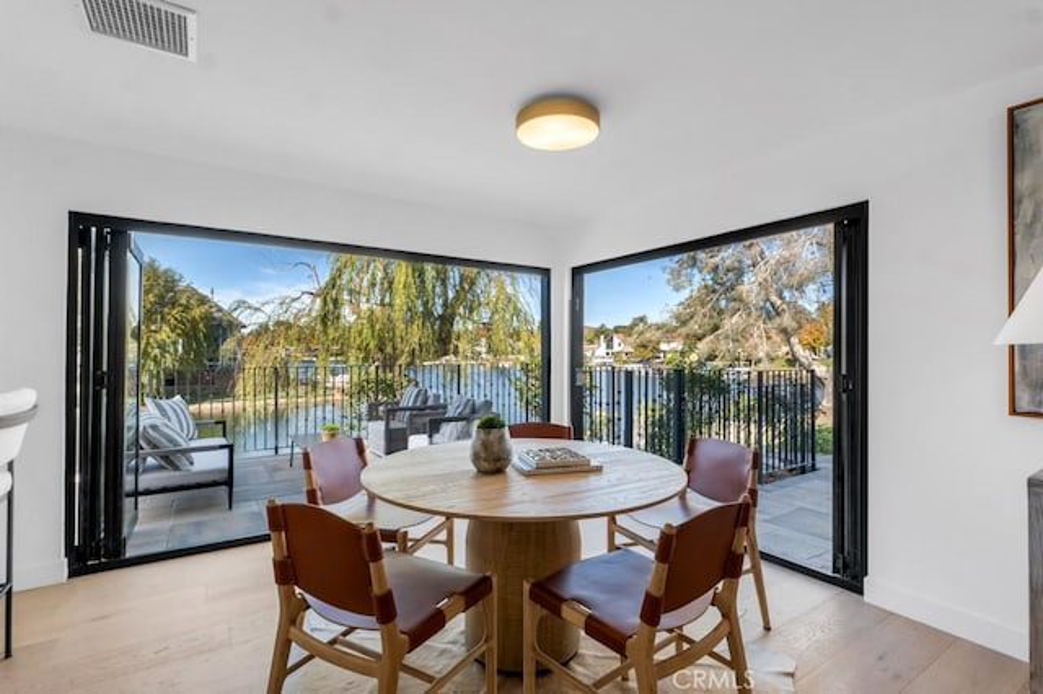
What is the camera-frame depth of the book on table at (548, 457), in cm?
205.7
